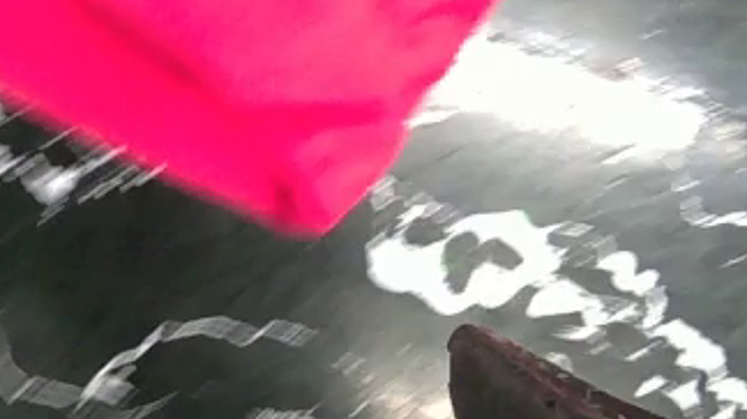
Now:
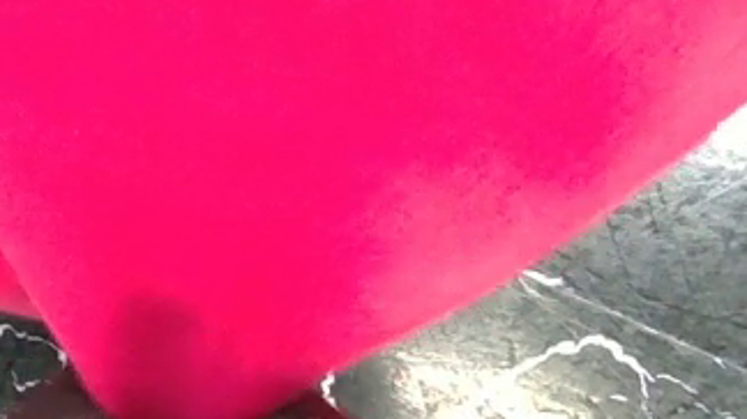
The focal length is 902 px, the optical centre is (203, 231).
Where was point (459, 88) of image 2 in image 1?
out of view
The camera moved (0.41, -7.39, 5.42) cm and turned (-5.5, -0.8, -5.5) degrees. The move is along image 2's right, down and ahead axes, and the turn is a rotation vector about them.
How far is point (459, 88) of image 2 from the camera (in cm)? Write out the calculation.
In image 1: out of view, so can't triangulate
Estimated depth: about 12.2 cm
